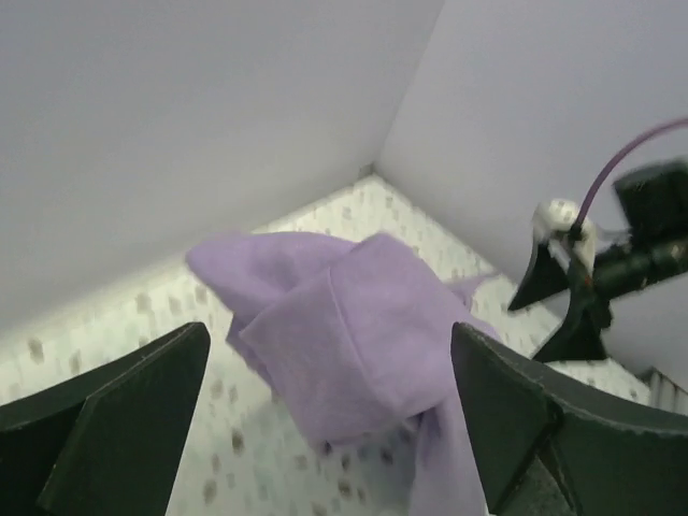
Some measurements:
At what distance from the camera does pixel column 650, row 269 appear?

0.426m.

At what distance from the camera does pixel column 194, row 26 appear?

0.426m.

At what distance from the camera does pixel column 528, row 341 appear?

0.748m.

At what distance from the camera does pixel column 543, row 116 appear?

0.763m.

At what distance from the camera does pixel column 561, row 434 appear?

0.073m.

